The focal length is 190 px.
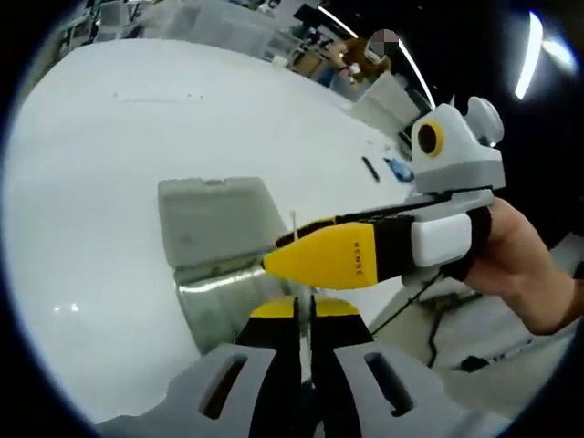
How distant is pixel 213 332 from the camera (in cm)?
18.0

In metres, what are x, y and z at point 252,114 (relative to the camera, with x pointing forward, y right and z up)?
(0.448, -0.125, 0.253)

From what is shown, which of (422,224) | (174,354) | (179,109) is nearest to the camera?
(422,224)

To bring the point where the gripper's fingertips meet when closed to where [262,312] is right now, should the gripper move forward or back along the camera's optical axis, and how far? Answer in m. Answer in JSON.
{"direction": "back", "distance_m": 0.038}

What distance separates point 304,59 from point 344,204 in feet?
13.34

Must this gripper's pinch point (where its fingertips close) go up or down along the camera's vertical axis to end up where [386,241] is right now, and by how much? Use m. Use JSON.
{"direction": "up", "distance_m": 0.038}

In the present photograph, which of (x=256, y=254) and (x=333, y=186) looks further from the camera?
(x=333, y=186)

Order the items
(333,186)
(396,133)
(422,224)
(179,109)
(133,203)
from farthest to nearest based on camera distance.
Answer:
(396,133), (333,186), (179,109), (133,203), (422,224)

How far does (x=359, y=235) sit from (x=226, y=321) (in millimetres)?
206

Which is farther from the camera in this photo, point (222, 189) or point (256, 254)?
point (222, 189)

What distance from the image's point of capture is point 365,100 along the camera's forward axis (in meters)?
0.95

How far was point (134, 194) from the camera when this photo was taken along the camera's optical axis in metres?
0.20

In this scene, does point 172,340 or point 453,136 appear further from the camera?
point 172,340

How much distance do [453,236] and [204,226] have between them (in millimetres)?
251

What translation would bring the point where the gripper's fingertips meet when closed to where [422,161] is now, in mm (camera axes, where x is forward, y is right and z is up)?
(7, 102, 91)

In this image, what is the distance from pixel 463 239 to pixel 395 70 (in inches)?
215.34

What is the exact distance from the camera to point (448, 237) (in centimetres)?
7.0

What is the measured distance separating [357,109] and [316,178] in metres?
0.80

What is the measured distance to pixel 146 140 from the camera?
0.24 meters

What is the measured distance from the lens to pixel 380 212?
0.15m

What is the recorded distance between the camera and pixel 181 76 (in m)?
0.37

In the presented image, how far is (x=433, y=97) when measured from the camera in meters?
3.48

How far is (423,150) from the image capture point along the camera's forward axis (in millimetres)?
127

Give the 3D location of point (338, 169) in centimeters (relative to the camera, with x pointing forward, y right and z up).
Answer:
(54.7, 11.1, 12.4)

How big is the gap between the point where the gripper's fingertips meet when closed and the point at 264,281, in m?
0.15

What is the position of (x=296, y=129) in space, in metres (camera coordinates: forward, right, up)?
(0.534, -0.013, 0.243)
